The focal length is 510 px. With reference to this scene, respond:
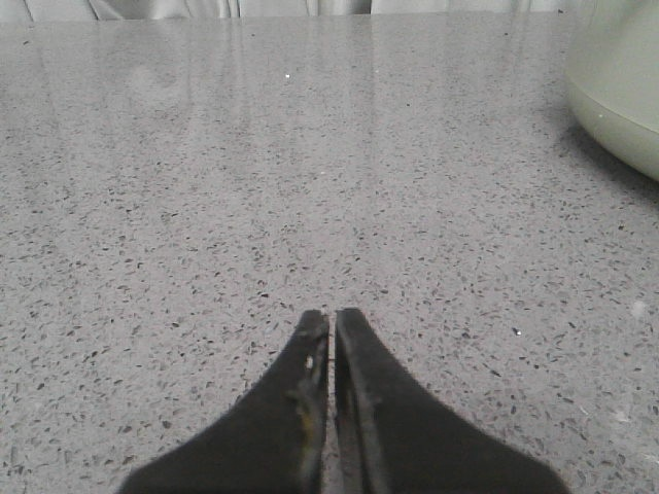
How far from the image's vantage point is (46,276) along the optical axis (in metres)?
0.208

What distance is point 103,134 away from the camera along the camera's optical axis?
0.323 meters

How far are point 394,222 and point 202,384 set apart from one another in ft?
0.376

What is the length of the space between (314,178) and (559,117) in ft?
0.577

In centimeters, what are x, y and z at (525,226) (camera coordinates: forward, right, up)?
(23.2, 8.9, 0.0)

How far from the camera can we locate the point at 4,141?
1.037 feet

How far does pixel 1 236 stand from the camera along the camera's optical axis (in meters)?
0.232

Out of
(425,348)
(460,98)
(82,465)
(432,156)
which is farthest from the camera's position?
(460,98)

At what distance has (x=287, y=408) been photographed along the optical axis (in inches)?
2.93

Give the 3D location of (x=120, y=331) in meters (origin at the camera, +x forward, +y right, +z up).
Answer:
(0.182, -0.075, -0.038)

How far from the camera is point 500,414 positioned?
0.153m

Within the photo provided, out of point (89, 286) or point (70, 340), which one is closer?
point (70, 340)

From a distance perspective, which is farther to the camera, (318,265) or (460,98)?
(460,98)

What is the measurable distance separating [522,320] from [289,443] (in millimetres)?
140

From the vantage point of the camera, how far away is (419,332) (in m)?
0.180

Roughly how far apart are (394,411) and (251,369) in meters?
0.103

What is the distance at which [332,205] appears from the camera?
0.821ft

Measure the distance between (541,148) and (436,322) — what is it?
0.163 metres

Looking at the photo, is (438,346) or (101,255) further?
(101,255)

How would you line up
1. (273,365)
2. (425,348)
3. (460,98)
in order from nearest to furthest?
(273,365) < (425,348) < (460,98)

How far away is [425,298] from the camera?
0.636ft

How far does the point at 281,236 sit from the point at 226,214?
0.034m

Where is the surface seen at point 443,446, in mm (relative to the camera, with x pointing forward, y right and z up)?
(64, 14, -27)
